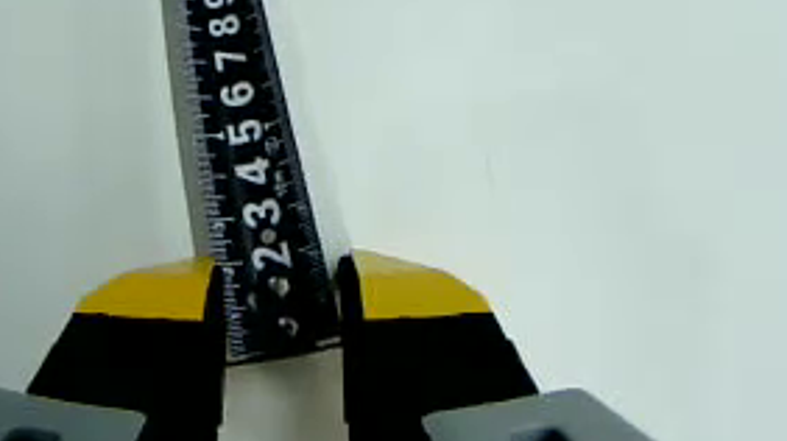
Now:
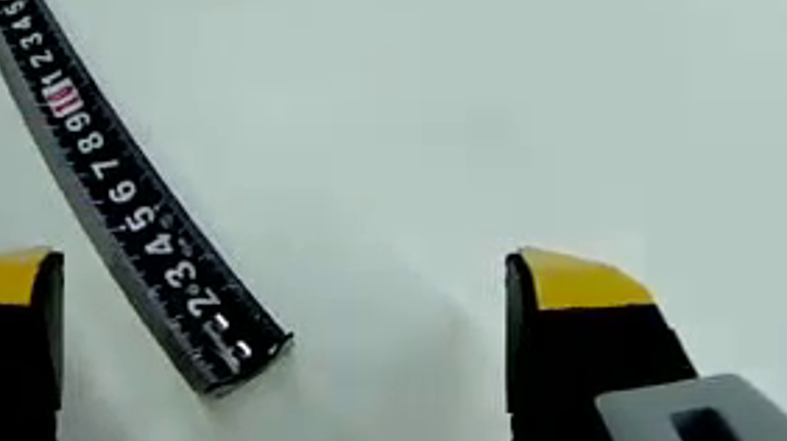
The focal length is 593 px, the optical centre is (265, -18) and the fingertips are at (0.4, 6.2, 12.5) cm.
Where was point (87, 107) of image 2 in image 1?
out of view
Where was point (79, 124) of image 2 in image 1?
[219, 1]
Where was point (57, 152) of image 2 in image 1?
[182, 27]
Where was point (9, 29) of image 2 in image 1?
out of view
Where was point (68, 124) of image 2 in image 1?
out of view
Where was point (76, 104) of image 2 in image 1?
out of view
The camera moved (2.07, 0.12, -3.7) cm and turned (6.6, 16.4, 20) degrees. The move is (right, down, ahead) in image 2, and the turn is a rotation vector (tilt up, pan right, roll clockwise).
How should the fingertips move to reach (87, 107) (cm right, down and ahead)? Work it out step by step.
Match in image 1: out of view, so can't triangulate
Estimated depth ≈ 17.4 cm
Right of the camera ≈ -5.5 cm
Down from the camera ≈ 3.9 cm
Offset = (right, down, depth) - fingertips = (-5.5, 3.9, 17.4) - (0.4, 6.2, 12.5) = (-5.9, -2.3, 4.9) cm
Would the fingertips close on that exact spot? no
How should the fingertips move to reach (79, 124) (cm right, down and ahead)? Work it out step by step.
Match in image 1: (219, 1)
Lens distortion: too large to triangulate
Estimated depth ≈ 17.0 cm
Right of the camera ≈ -5.6 cm
Down from the camera ≈ 4.3 cm
Offset = (right, down, depth) - fingertips = (-5.6, 4.3, 17.0) - (0.4, 6.2, 12.5) = (-6.0, -1.9, 4.5) cm
Would the fingertips close on that exact spot? no
